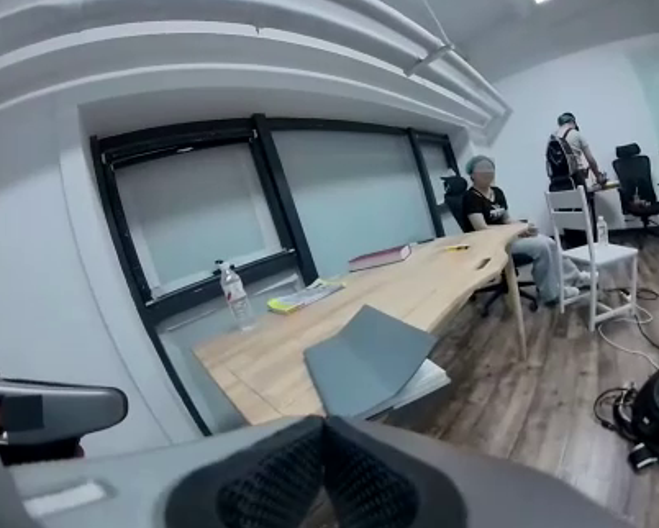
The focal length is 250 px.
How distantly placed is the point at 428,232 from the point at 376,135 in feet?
3.529

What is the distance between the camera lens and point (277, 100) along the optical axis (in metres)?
1.333

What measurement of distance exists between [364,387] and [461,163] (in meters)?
3.435

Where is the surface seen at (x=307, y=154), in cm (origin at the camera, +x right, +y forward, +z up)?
(-15.3, 170.5, 77.4)

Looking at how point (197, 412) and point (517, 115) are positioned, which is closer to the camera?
point (197, 412)

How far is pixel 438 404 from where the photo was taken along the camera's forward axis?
1081 millimetres

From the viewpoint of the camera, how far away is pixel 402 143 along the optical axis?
2.414 meters

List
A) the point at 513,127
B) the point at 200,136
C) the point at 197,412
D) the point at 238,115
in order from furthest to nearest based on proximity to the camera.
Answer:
1. the point at 513,127
2. the point at 238,115
3. the point at 200,136
4. the point at 197,412

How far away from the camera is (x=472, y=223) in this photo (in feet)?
5.512

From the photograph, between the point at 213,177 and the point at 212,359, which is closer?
the point at 212,359

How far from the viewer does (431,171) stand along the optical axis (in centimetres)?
267.9

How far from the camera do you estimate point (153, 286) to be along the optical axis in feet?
3.495

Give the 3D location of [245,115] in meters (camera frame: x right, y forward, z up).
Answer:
(-0.498, 1.366, 0.906)

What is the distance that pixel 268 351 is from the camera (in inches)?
20.74

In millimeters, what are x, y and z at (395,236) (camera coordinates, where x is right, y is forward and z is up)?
(581, 2151, 243)

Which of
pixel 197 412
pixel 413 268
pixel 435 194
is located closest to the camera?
pixel 413 268

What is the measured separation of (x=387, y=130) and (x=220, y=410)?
8.561ft

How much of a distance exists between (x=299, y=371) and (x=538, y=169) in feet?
13.729

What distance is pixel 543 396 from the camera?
848 mm

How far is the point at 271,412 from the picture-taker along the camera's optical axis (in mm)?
299

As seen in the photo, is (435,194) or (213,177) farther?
(435,194)

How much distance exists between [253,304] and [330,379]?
3.675ft

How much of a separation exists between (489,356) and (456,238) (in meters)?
0.762
